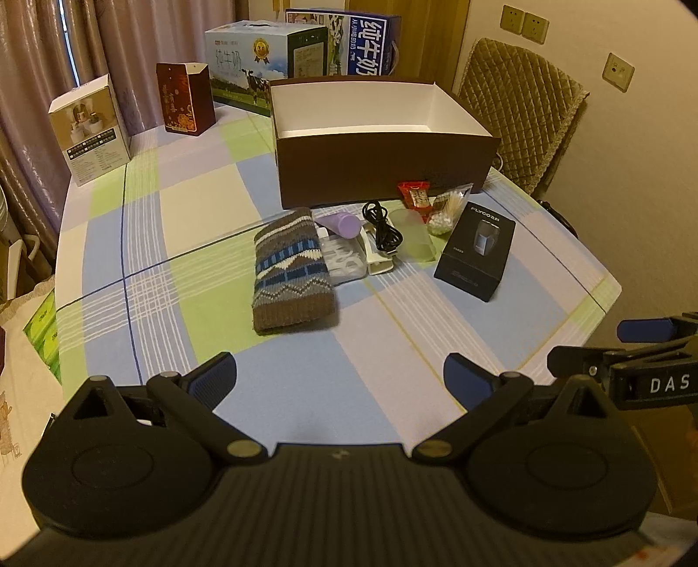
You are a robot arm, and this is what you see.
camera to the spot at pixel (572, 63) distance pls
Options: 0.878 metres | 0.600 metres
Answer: 0.600 metres
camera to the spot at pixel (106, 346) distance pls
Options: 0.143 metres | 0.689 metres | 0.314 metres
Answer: 0.314 metres
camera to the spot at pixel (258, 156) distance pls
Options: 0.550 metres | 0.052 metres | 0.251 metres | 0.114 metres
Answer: 0.550 metres
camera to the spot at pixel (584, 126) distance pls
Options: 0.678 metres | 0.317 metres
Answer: 0.678 metres
